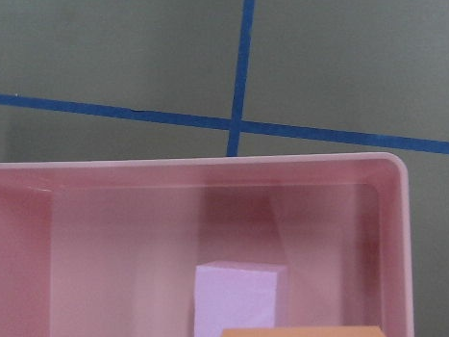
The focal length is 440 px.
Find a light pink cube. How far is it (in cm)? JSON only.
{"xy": [237, 295], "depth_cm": 32.5}
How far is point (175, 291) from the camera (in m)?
0.40
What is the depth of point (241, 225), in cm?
38.6
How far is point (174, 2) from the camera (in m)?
0.41
